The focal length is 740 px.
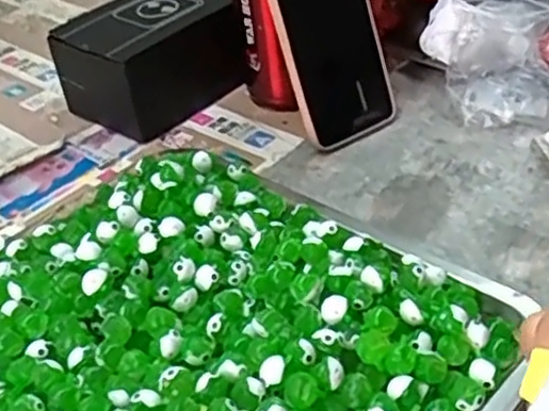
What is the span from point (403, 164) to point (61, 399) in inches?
11.08

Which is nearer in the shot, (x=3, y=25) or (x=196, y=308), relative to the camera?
(x=196, y=308)

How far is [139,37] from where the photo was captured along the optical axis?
0.571 m

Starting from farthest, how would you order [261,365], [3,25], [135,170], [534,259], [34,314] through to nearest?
[3,25] → [135,170] → [534,259] → [34,314] → [261,365]

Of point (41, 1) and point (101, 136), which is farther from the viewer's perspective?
point (41, 1)

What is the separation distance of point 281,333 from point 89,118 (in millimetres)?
335

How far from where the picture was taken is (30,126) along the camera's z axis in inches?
24.81

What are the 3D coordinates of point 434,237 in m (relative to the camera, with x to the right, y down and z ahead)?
(0.100, 0.020, 0.456)

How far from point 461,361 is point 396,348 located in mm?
35

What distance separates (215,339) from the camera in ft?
1.225

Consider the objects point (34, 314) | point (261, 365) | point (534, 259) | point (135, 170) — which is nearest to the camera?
point (261, 365)

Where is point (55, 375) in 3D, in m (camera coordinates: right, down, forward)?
(-0.103, 0.080, 0.355)

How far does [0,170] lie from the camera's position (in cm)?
56.6

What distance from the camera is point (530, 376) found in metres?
0.154

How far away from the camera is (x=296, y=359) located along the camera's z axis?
1.126 feet

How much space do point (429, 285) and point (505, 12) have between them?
0.908 feet

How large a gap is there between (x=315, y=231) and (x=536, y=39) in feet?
0.878

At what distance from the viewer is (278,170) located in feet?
1.753

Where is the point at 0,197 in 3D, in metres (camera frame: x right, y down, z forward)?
(-0.202, -0.006, 0.552)

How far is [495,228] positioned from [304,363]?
0.584 feet

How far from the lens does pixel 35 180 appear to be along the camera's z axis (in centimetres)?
56.6

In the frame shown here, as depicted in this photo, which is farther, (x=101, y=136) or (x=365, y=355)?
(x=101, y=136)

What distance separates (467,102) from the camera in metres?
0.555
